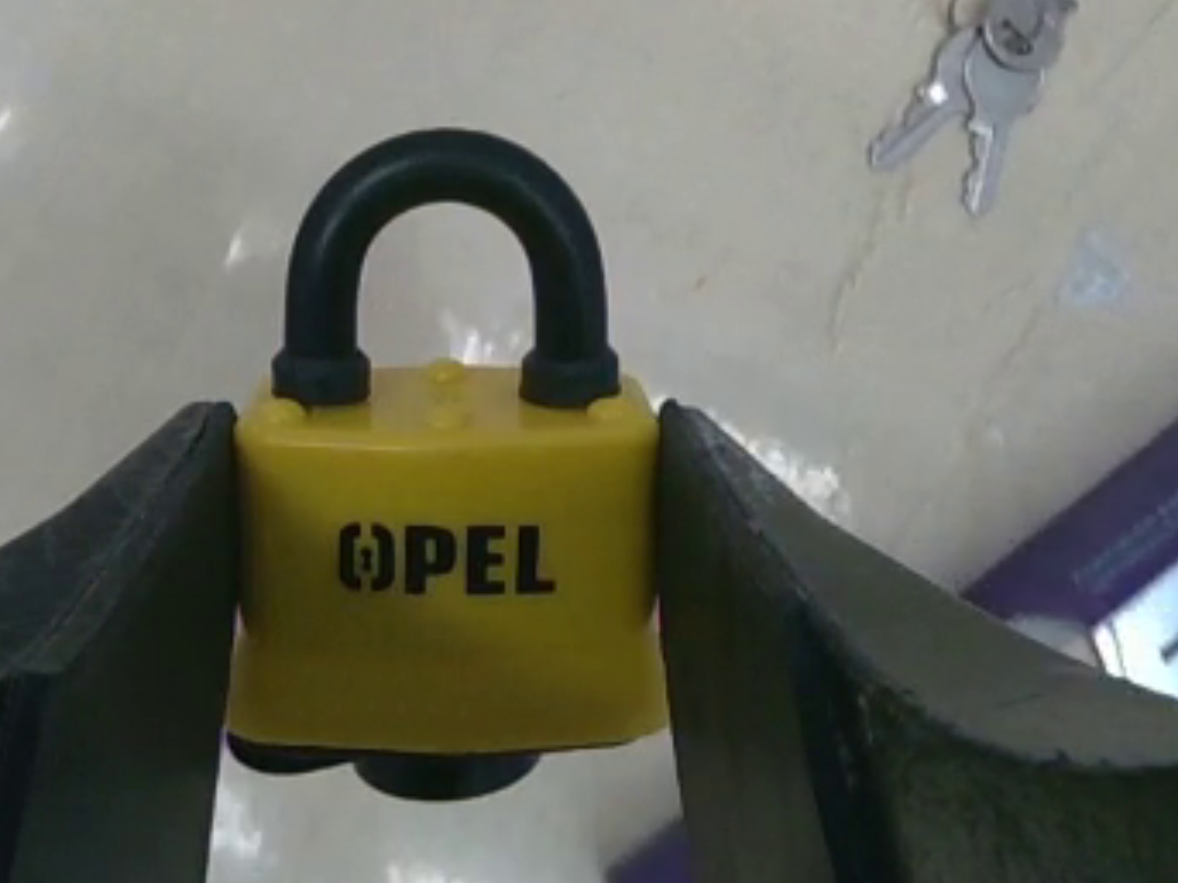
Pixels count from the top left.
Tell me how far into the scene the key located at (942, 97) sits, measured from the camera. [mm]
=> 292 millimeters
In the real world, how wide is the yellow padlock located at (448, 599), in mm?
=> 41 millimeters
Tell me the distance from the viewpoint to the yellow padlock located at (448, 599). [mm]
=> 133 millimeters
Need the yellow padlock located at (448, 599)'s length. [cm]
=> 6.8 centimeters
